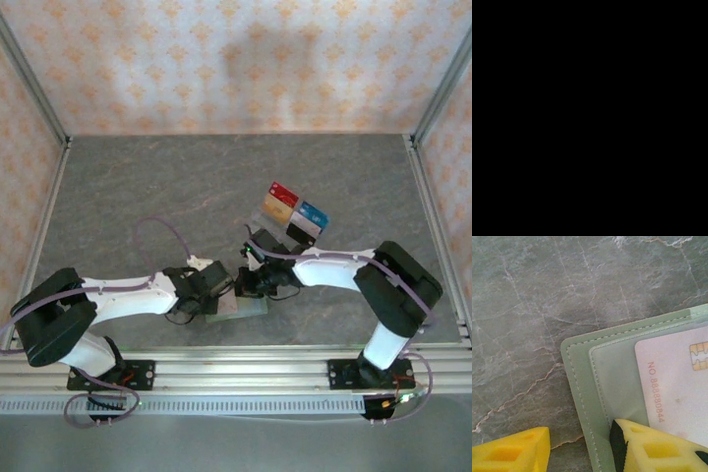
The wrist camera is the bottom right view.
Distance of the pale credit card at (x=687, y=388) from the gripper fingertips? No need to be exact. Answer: 2 inches.
